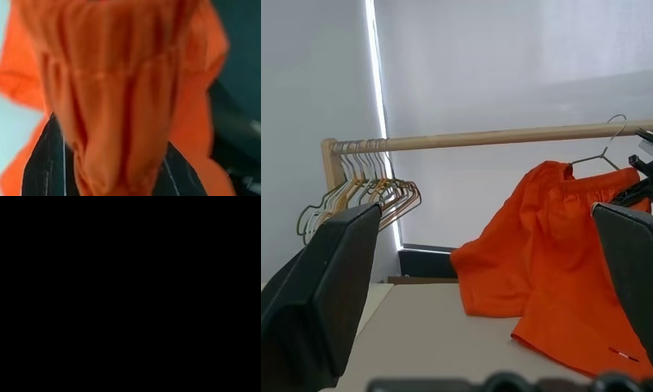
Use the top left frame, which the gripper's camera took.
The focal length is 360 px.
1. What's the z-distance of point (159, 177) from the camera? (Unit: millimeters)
73 millimeters
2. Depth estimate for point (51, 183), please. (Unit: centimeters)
6.6 centimeters
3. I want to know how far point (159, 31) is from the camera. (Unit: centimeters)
5.9 centimeters
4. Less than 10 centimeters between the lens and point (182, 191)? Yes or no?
yes
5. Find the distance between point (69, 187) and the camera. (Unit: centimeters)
6.5 centimeters
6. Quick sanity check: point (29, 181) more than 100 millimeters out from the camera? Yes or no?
no
